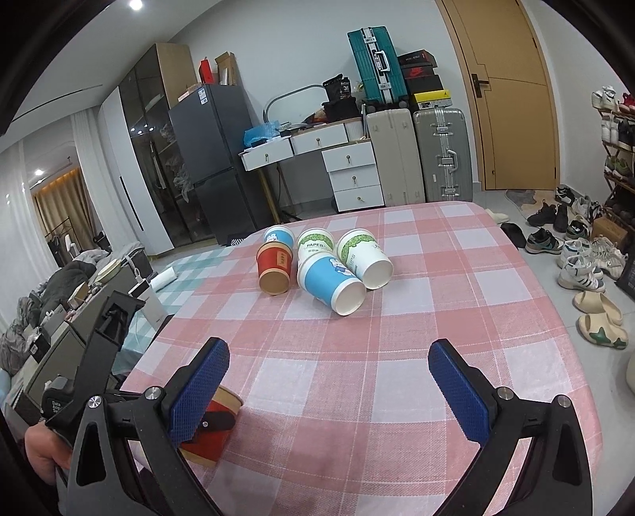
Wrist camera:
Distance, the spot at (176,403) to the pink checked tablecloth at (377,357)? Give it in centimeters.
About 24.0cm.
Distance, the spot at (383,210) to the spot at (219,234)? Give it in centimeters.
About 212.6cm.
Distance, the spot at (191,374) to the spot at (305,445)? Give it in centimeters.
About 17.9cm.
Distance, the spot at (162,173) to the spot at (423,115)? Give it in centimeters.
About 276.9cm.
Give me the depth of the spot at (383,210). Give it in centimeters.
About 65.8cm.
